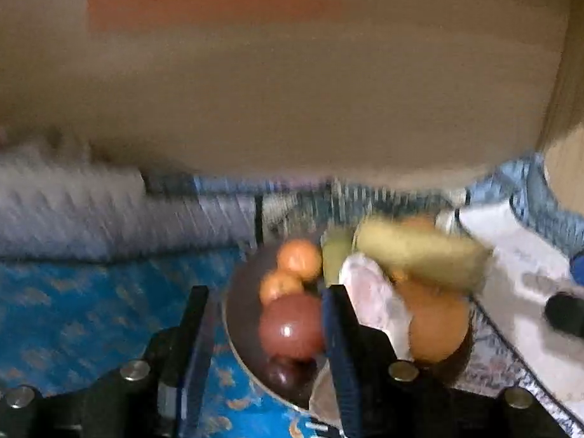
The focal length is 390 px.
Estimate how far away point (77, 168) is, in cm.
22.3
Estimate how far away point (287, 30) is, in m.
0.299
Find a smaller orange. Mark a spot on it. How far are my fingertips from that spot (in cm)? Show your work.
Where the fingertips would meet: at (269, 299), depth ≈ 13.1 cm
Smaller orange: at (278, 282), depth ≈ 28.6 cm
Ahead = object depth − fingertip depth = 28.6 − 13.1 = 15.5 cm
Right of the fingertips ≈ 0.6 cm
Down from the fingertips ≈ 2.8 cm
Total distance = √(ahead² + right² + down²) = √(15.5² + 0.6² + 2.8²) = 15.8 cm
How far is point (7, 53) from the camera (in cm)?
24.4
